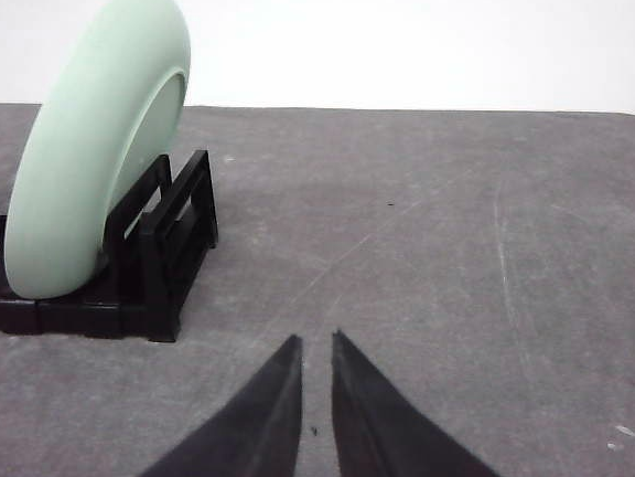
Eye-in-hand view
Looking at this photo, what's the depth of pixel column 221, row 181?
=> 49.2 centimetres
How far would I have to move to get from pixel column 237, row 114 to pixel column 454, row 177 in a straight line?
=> 31.2 centimetres
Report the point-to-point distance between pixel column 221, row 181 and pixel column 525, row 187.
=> 29.8 centimetres
